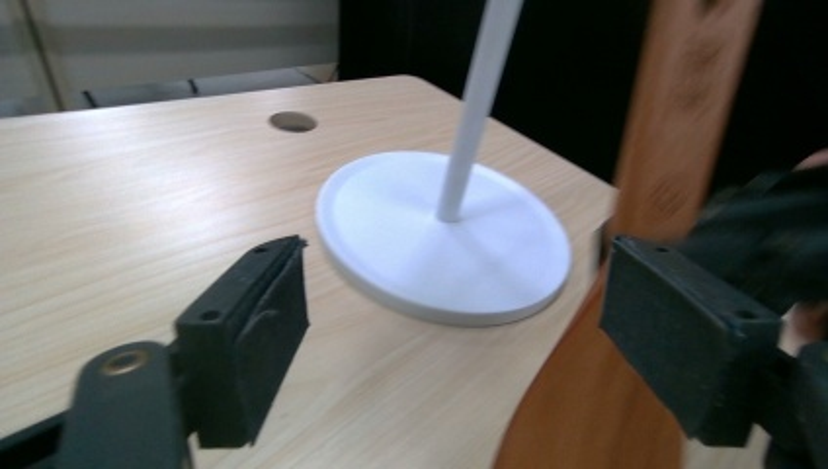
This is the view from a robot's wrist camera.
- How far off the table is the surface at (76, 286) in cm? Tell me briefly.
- It's 0.0cm up.
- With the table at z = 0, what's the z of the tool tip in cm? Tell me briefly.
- The tips are 13.7cm up.
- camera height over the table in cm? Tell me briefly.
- The camera is at 21.1cm.
